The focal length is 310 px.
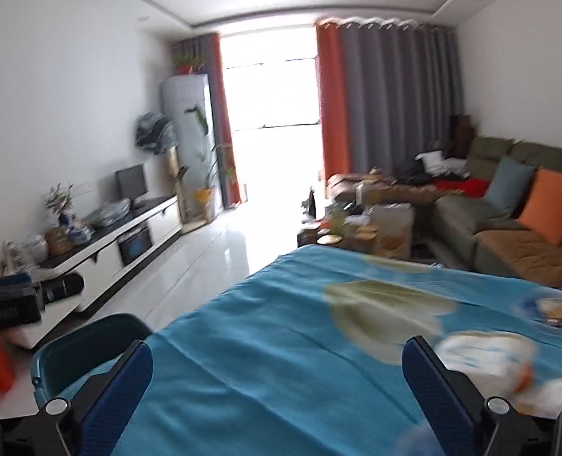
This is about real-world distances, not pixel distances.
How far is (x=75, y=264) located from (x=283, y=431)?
1850mm

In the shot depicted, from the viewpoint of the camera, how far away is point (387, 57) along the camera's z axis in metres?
3.223

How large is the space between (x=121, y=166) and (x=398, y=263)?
282.9 centimetres

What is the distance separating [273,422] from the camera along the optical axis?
193 millimetres

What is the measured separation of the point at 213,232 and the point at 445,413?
3.130 meters

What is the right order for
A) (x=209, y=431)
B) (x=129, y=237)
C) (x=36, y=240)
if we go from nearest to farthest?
(x=209, y=431)
(x=36, y=240)
(x=129, y=237)

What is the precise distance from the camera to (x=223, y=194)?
385.0cm

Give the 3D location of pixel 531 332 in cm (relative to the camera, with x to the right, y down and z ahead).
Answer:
(27.8, 10.6, 24.1)

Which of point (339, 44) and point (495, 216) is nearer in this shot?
point (495, 216)

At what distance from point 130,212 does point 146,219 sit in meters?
0.218

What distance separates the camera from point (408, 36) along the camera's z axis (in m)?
3.082

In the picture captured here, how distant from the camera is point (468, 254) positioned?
5.296 ft

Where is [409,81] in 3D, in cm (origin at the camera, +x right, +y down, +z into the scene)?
(157.4, -185.0, 327.6)

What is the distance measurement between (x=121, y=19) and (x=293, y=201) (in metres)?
3.029

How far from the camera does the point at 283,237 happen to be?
279.8 cm

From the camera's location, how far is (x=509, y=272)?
1116 millimetres

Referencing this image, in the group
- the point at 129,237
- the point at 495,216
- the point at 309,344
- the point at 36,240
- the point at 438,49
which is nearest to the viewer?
the point at 309,344

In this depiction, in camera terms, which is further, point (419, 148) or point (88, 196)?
point (419, 148)

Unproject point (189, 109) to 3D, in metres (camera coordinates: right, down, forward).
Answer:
(-1.037, -1.382, 3.253)

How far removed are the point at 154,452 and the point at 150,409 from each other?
46 millimetres

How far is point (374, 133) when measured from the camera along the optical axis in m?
3.551

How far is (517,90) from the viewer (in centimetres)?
200.9

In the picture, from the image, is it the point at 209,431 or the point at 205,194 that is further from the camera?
the point at 205,194
